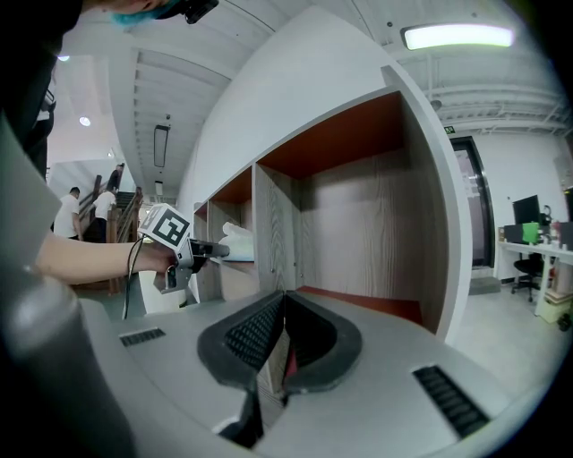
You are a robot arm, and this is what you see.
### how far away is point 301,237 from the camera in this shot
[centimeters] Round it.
It's about 32 cm away.

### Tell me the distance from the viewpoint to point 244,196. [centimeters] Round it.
44 cm.

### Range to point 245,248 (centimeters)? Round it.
Approximately 32 cm.

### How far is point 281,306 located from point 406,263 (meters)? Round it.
I'd say 0.21 m.

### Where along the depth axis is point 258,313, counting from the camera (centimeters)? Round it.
Depth: 8 cm.

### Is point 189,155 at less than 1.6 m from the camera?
No.

